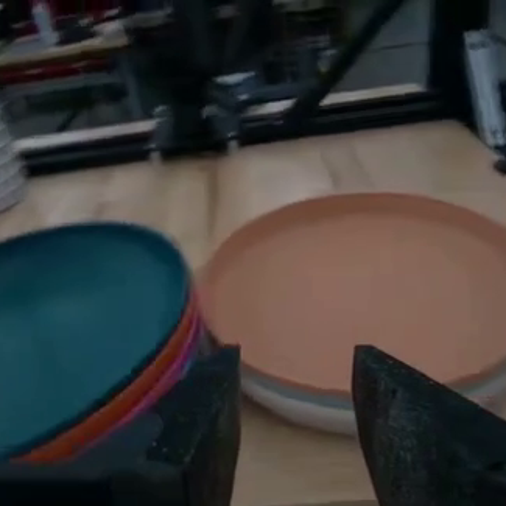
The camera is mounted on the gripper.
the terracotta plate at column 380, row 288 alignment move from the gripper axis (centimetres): 6.9 to the right, then 5.9 down
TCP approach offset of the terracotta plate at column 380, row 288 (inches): 8.4
